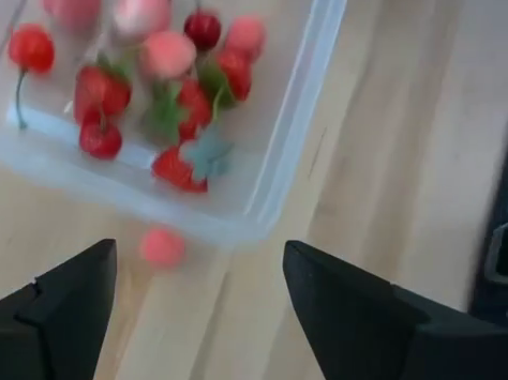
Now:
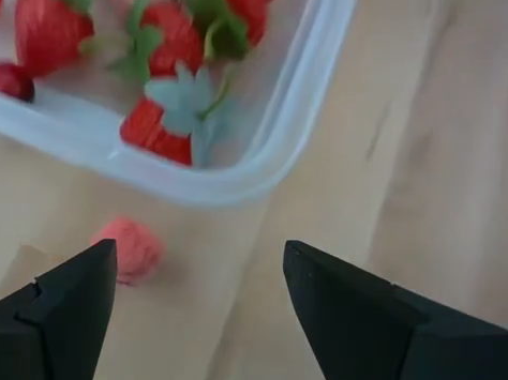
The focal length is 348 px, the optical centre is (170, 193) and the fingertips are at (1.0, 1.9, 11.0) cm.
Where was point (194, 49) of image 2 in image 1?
[206, 114]
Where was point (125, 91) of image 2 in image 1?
[154, 136]
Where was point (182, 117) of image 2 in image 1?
[201, 165]
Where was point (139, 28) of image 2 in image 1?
[172, 103]
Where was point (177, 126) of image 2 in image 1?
[199, 175]
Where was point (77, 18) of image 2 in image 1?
[123, 90]
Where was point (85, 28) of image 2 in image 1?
[127, 96]
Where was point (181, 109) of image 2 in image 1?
[201, 161]
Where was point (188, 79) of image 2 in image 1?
[203, 139]
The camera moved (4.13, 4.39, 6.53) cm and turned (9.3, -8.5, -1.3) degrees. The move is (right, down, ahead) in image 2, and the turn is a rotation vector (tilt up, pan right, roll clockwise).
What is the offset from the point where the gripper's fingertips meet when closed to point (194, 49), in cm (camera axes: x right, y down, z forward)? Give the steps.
Match in image 1: (206, 114)
Lens distortion: small
Corrected for the turn = (206, 114) rotated by (-9.3, 8.5, 1.3) degrees = (259, 172)
Parallax in y = 172 - 49 = 123 px
Pixels from centre = 172 - 193 = -21 px
Depth = (focal length * move down - pixels from centre * move ahead) / parallax = (348 * 4.39 - (-21) * 6.53) / 123 = (1527.72 - (-137.13)) / 123 = 1664.85 / 123 = 13.5 cm
Right of the camera = (x - centre x) * depth / focal length = (194 - 170) * 13.5 / 348 = 0.9 cm
Down from the camera = (y - centre y) * depth / focal length = (49 - 193) * 13.5 / 348 = -5.6 cm
Offset = (right, down, depth) - fingertips = (0.9, -5.6, 13.5) - (1.0, 1.9, 11.0) = (-0.1, -7.5, 2.5) cm
Between the fingers? no
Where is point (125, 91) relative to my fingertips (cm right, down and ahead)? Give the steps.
Match in image 1: (154, 136)
Lens distortion: small
Corrected for the turn = (154, 136) rotated by (-9.3, 8.5, 1.3) degrees = (206, 193)
Parallax in y = 193 - 91 = 102 px
Pixels from centre = 193 - 193 = 0 px
Depth = (focal length * move down - pixels from centre * move ahead) / parallax = (348 * 4.39 - 0 * 6.53) / 102 = (1527.72 - 0) / 102 = 1527.72 / 102 = 15.0 cm
Right of the camera = (x - centre x) * depth / focal length = (125 - 170) * 15.0 / 348 = -1.9 cm
Down from the camera = (y - centre y) * depth / focal length = (91 - 193) * 15.0 / 348 = -4.4 cm
Offset = (right, down, depth) - fingertips = (-1.9, -4.4, 15.0) - (1.0, 1.9, 11.0) = (-2.9, -6.3, 4.0) cm
Between the fingers? no
